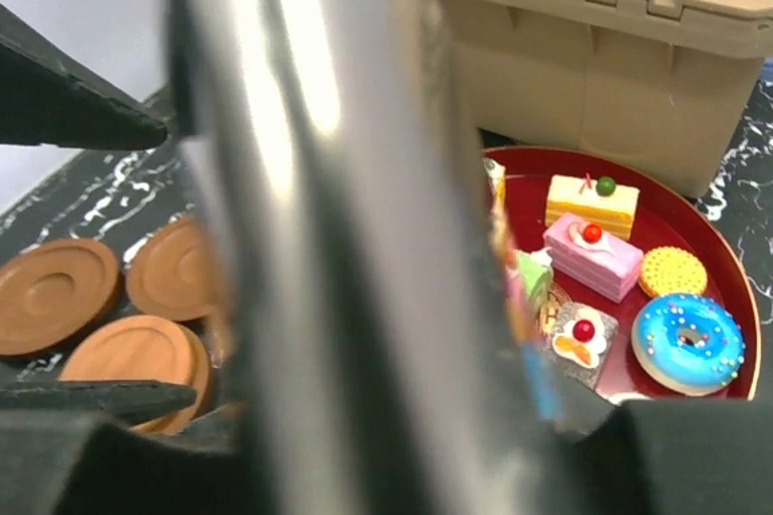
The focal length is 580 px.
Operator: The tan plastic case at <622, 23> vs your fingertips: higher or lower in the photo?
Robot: higher
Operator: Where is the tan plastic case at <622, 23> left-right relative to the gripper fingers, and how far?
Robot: 109 mm right
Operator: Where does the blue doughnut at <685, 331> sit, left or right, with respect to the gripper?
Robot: right
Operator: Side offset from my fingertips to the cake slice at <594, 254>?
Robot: 99 mm right
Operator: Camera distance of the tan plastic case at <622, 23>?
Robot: about 355 mm
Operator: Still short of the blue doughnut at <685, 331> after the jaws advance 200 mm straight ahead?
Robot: nope
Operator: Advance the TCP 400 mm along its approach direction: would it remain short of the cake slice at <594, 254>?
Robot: nope
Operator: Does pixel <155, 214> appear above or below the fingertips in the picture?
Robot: above
